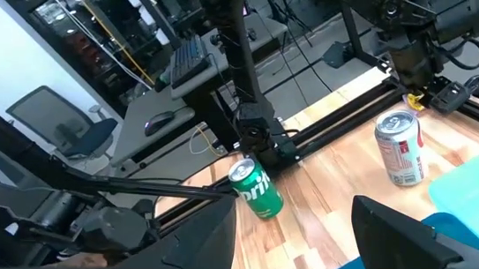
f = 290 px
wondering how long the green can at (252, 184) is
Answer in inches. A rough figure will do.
It comes to about 5 in.
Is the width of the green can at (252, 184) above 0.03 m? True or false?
True
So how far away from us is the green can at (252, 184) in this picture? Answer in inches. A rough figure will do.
It's 20 in away.
